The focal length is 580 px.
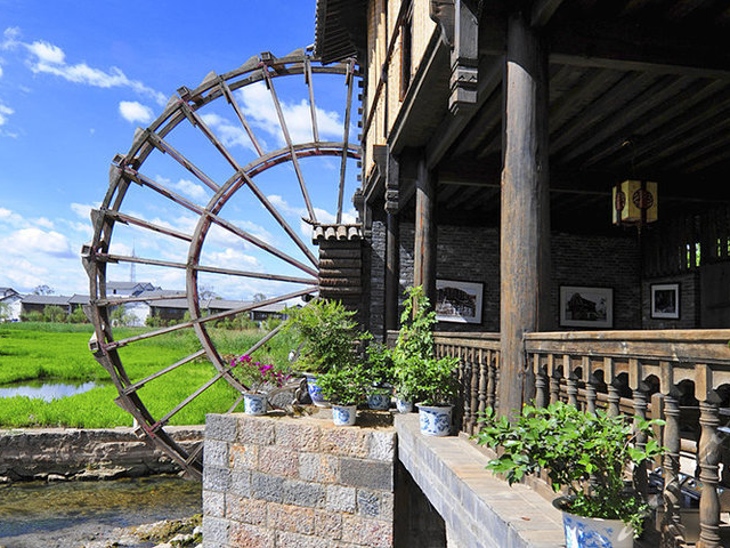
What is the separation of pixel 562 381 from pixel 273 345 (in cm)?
1058

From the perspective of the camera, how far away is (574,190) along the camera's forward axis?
6129 mm

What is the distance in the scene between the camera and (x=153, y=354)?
25.0m

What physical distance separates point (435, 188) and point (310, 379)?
7.83 feet

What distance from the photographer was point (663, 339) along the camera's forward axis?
5.63 ft

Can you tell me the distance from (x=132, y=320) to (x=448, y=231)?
45601mm

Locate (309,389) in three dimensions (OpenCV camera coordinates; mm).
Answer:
(-594, 1241, 6182)

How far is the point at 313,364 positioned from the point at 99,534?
18.3 feet

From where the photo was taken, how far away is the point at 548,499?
247cm

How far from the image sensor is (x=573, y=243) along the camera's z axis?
898cm

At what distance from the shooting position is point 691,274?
7.89 meters

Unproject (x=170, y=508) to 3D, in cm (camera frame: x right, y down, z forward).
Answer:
(-335, 404, 987)

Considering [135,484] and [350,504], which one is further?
[135,484]

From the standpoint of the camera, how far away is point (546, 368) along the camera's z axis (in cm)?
265

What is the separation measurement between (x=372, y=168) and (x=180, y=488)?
24.4 ft

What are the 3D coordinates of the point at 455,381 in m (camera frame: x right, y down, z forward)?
(0.65, 0.77, 4.14)

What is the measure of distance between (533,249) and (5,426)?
13.0m

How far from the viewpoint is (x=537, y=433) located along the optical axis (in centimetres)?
191

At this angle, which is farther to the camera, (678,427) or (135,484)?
(135,484)

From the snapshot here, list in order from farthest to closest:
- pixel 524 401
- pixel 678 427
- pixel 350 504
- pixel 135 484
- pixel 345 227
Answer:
pixel 135 484 → pixel 345 227 → pixel 350 504 → pixel 524 401 → pixel 678 427

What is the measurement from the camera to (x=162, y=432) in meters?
9.29

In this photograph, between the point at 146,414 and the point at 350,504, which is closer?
the point at 350,504

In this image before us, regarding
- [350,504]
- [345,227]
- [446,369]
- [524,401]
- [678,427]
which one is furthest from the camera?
[345,227]
